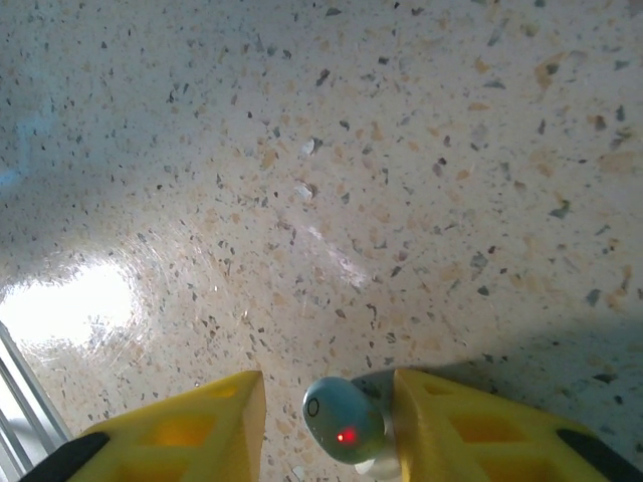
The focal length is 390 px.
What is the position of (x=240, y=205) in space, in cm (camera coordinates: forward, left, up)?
(11.0, 2.3, 1.1)

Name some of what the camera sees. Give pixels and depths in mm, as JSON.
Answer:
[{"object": "table", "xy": [332, 181], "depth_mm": 96}]

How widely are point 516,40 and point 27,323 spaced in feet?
0.72

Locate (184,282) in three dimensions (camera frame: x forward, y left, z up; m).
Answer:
(0.126, 0.044, -0.012)

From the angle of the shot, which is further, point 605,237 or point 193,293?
point 193,293

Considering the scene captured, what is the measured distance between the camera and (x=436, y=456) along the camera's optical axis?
0.06 meters

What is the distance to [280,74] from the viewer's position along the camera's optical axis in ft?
0.32

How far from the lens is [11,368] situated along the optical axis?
7.78 inches

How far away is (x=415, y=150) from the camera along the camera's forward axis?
0.09 metres

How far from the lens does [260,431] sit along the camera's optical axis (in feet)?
0.29

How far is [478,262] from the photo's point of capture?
0.266ft

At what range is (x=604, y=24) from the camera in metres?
0.07

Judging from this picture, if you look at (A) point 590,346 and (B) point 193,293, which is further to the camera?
(B) point 193,293

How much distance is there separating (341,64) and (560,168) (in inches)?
2.03

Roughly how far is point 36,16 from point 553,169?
18.4 cm

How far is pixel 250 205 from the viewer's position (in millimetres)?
109
